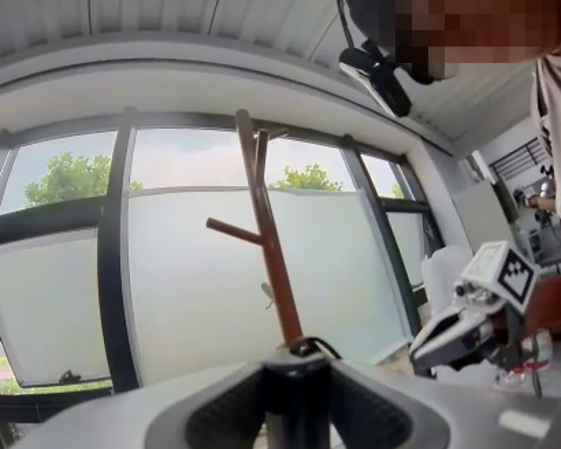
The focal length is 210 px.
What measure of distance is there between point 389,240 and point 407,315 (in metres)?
0.581

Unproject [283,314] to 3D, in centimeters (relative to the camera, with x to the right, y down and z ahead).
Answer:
(0.5, 13.6, 29.4)

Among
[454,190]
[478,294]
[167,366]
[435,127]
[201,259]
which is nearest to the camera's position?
[478,294]

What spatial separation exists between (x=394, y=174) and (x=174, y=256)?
7.642ft

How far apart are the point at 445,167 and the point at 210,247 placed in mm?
2754

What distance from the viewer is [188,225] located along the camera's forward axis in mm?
1032

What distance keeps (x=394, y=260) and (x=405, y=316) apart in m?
0.431

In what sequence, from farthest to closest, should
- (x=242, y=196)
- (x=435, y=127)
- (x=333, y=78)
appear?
1. (x=435, y=127)
2. (x=333, y=78)
3. (x=242, y=196)

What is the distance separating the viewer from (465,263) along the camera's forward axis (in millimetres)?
759

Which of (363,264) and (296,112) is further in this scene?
(296,112)

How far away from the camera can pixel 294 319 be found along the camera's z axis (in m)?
0.292

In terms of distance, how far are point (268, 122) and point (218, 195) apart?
76.7 cm

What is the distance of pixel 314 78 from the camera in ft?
4.509

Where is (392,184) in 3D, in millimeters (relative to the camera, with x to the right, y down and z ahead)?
(1192, -465, 2072)

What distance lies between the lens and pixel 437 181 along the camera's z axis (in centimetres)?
188.3

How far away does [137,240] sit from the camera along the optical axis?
90.9 centimetres

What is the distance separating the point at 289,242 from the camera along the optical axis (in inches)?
47.39

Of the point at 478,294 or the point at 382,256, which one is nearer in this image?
the point at 478,294

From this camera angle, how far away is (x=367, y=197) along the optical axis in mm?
1609

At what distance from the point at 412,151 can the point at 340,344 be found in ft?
7.372

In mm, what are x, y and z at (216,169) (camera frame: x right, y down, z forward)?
(-397, -354, 1279)

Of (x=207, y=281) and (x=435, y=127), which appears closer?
(x=207, y=281)

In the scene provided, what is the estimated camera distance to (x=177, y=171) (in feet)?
3.851
